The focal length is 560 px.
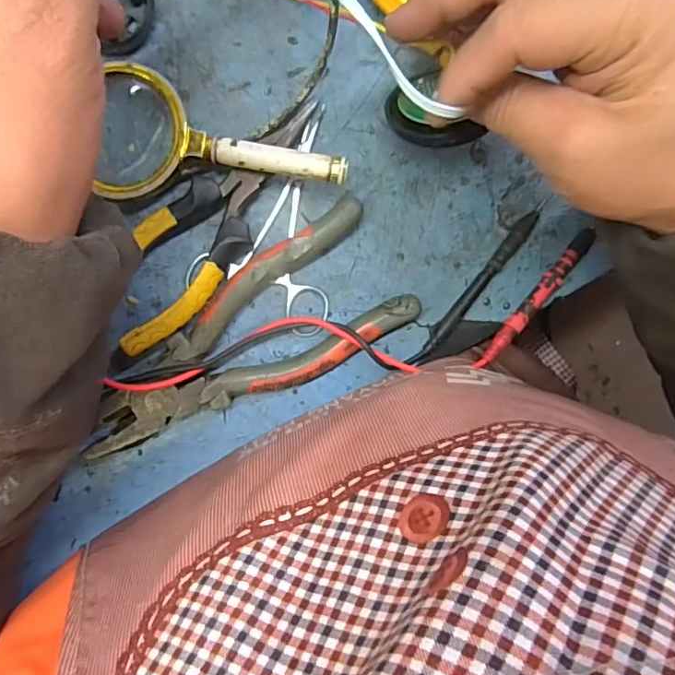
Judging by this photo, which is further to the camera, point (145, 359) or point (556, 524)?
point (145, 359)

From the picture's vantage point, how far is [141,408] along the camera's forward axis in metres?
0.29

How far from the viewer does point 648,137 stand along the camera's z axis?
7.98 inches

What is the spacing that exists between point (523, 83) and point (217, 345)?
7.66 inches

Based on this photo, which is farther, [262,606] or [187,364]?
[187,364]

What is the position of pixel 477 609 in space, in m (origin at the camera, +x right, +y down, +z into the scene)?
(0.033, 0.065, 0.135)

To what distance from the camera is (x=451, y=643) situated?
0.425 ft

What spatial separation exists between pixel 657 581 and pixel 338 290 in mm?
208

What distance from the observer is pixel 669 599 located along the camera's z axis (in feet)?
0.47

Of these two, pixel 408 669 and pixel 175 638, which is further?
pixel 175 638

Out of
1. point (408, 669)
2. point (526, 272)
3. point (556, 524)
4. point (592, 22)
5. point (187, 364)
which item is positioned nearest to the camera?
point (408, 669)

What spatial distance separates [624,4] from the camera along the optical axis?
189 millimetres

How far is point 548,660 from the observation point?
0.411 feet

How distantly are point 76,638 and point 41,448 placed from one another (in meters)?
0.07

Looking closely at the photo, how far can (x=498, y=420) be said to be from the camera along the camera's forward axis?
0.21 metres

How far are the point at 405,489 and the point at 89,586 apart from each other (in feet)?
0.43

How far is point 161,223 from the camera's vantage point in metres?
0.29

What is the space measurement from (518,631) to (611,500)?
0.236ft

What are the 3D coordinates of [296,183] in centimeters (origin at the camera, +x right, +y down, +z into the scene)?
(-2.3, -8.6, 31.0)

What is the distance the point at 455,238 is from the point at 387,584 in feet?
0.69

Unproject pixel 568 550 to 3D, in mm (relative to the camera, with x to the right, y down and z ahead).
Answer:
(62, 58, 154)

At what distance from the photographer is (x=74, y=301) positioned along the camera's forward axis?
0.16 metres

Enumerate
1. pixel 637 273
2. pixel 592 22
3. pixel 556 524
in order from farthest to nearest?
pixel 637 273 → pixel 592 22 → pixel 556 524
